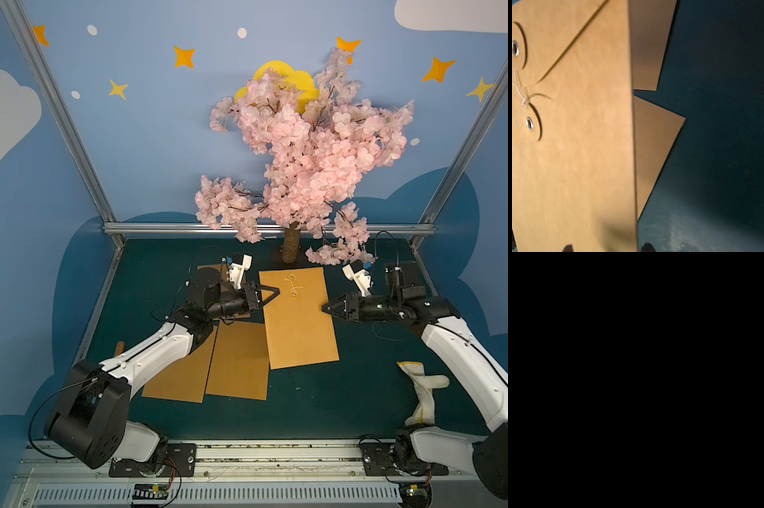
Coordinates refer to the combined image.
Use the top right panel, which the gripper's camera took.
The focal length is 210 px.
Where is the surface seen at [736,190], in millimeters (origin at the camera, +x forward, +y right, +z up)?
(280, 117, -75)

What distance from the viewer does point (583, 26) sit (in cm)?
8.3

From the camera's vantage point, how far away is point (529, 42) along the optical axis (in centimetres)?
10.7

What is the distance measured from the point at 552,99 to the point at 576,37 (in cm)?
3.8

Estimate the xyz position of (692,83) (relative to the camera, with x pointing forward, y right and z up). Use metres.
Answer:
(0.348, 0.080, 0.059)

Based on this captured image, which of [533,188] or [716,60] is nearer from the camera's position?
[533,188]

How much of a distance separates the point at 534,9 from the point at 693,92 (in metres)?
0.278

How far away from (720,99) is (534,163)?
0.852 ft

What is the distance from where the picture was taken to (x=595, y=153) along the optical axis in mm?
101

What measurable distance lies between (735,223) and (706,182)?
0.178 feet

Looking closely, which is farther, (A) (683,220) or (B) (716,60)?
(B) (716,60)

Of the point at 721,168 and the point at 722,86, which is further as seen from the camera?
the point at 722,86

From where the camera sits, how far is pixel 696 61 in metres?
0.352

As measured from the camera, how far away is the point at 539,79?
112 millimetres

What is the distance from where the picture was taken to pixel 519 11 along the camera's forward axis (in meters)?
0.105

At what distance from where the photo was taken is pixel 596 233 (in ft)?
0.390

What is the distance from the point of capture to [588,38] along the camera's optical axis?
0.085 m

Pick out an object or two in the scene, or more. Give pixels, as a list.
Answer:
- thin white string (525, 99)
